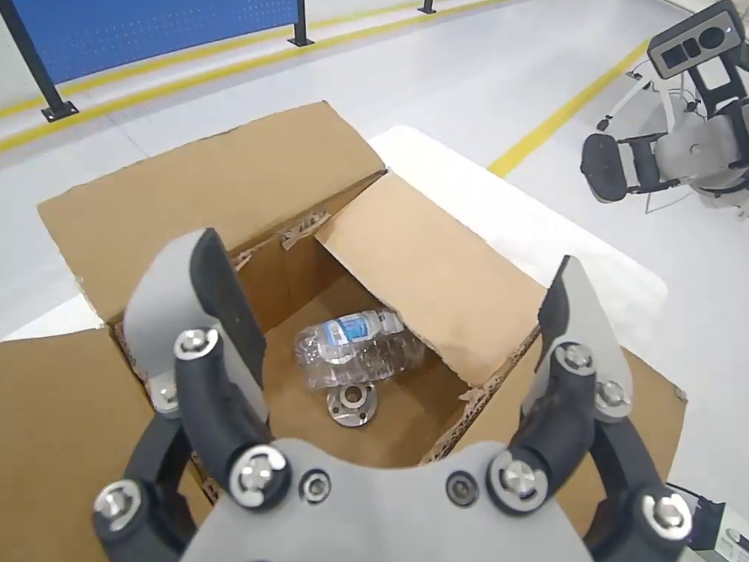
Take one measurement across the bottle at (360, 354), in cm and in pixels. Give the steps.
Physical span ~ 7.5 cm
Edges: (350, 314), (368, 381)
Span in the image = sqrt((368 - 350)**2 + (381 - 314)**2) = 69 px
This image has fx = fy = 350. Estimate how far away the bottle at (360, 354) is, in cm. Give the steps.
Depth = focal length * physical span / span in the image = 350 * 7.5 / 69 = 38.0 cm
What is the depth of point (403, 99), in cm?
208.9
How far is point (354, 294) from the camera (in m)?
0.48
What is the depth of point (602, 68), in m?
2.79
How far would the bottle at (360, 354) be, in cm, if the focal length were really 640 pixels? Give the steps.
Depth = focal length * physical span / span in the image = 640 * 7.5 / 69 = 69.6 cm
